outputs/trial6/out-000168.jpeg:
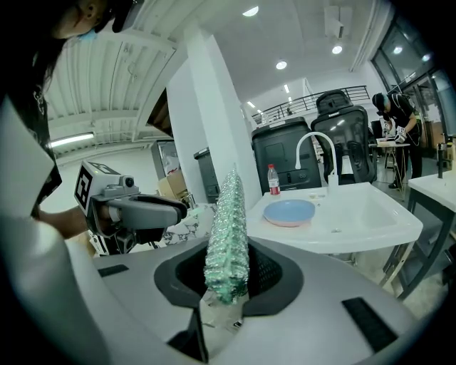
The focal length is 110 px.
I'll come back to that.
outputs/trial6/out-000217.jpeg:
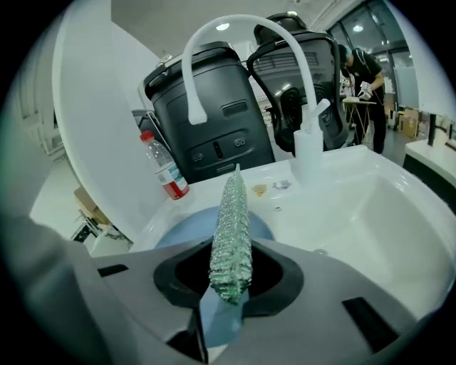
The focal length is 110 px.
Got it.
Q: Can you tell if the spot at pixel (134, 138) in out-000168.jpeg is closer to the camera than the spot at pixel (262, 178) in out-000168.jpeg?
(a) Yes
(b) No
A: b
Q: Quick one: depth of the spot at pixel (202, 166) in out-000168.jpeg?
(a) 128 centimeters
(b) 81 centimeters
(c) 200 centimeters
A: a
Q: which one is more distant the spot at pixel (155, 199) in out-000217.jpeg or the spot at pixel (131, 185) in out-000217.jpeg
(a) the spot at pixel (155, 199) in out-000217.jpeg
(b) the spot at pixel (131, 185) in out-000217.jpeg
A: a
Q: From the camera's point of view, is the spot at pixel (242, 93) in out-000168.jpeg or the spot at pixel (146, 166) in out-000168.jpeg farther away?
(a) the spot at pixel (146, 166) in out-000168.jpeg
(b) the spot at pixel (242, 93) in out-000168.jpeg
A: b
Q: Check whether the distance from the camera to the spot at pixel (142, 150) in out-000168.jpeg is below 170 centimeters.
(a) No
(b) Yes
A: a
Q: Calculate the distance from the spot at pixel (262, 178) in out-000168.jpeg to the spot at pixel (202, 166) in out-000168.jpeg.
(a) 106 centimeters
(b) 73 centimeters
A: b
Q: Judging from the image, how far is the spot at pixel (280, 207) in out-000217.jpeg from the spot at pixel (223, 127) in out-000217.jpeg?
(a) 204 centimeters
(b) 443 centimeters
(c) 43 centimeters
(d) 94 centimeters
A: c
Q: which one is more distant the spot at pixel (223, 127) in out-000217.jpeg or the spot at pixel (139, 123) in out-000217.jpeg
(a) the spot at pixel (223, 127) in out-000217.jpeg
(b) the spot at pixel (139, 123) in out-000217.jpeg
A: b
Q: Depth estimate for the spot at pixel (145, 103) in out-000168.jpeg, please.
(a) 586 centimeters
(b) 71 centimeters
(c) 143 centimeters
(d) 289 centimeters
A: c
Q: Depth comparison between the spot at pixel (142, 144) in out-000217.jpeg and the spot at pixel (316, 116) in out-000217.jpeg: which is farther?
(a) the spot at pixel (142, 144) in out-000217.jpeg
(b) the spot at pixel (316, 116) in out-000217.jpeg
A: a
